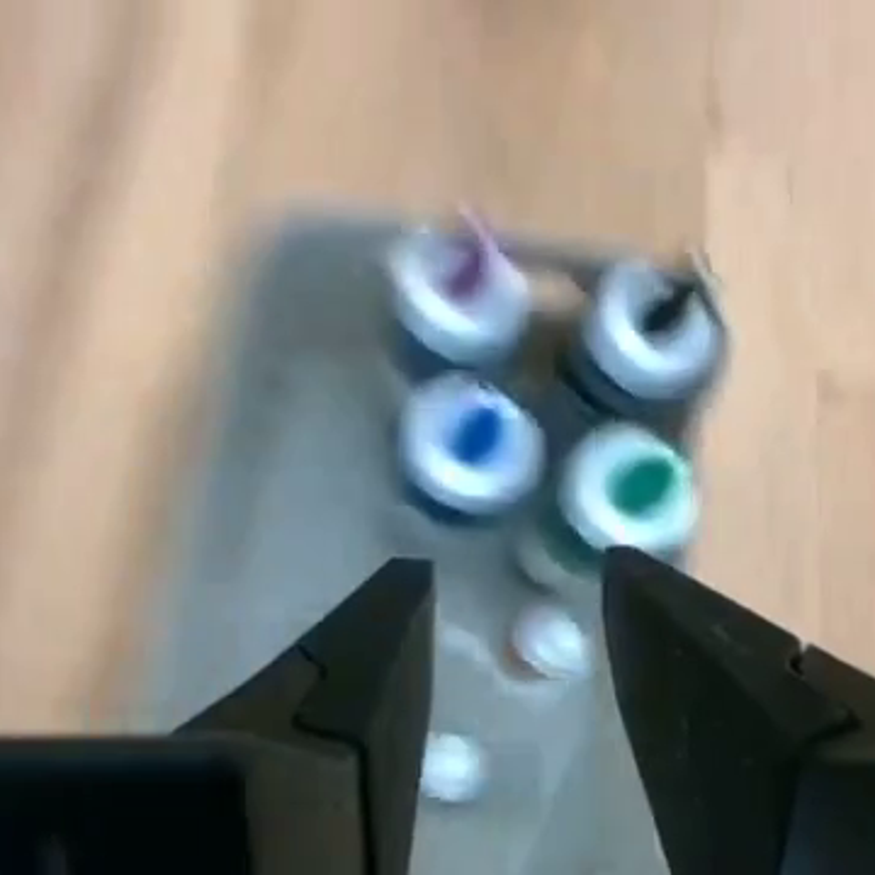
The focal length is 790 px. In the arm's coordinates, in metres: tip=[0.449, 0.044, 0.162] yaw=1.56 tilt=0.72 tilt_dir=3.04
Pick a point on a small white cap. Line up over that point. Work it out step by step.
Small white cap: pixel (453, 776)
Where the gripper would land: (438, 665)
Gap right in the picture ≈ 0.001 m
Gap up in the picture ≈ -0.032 m
Picture right, in the arm's axes = (cos(yaw), sin(yaw)) = (cos(1.56), sin(1.56)) = (0.011, 1.000)
Picture up, in the arm's axes = (-sin(yaw), cos(yaw)) = (-1.000, 0.011)
Move = gap right × picture right + gap up × picture up = 0.001 × (0.011, 1.000) + (-0.032) × (-1.000, 0.011) = (0.032, 0.001) m
New position = tip + move = (0.449, 0.044) + (0.032, 0.001) = (0.481, 0.045) m
Length of the move = √(0.032² + 0.001²) = 0.032 m
Already lined up (within 0.02 m)? 0.032 ≥ 0.02, so no
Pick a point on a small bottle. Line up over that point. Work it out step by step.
Small bottle: pixel (458, 288)
Where the gripper would land: (438, 665)
Gap right in the picture ≈ -0.004 m
Gap up in the picture ≈ 0.078 m
Picture right, in the arm's axes = (cos(yaw), sin(yaw)) = (cos(1.56), sin(1.56)) = (0.011, 1.000)
Picture up, in the arm's axes = (-sin(yaw), cos(yaw)) = (-1.000, 0.011)
Move = gap right × picture right + gap up × picture up = -0.004 × (0.011, 1.000) + 0.078 × (-1.000, 0.011) = (-0.078, -0.003) m
New position = tip + move = (0.449, 0.044) + (-0.078, -0.003) = (0.371, 0.041) m
Length of the move = √((-0.078)² + (-0.003)²) = 0.078 m
Already lined up (within 0.02 m)? 0.078 ≥ 0.02, so no
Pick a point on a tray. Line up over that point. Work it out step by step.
Tray: pixel (290, 514)
Where the gripper would land: (438, 665)
Gap right in the picture ≈ -0.052 m
Gap up in the picture ≈ 0.049 m
Picture right, in the arm's axes = (cos(yaw), sin(yaw)) = (cos(1.56), sin(1.56)) = (0.011, 1.000)
Picture up, in the arm's axes = (-sin(yaw), cos(yaw)) = (-1.000, 0.011)
Move = gap right × picture right + gap up × picture up = -0.052 × (0.011, 1.000) + 0.049 × (-1.000, 0.011) = (-0.050, -0.051) m
New position = tip + move = (0.449, 0.044) + (-0.050, -0.051) = (0.399, -0.007) m
Length of the move = √((-0.050)² + (-0.051)²) = 0.071 m
Already lined up (within 0.02 m)? 0.071 ≥ 0.02, so no
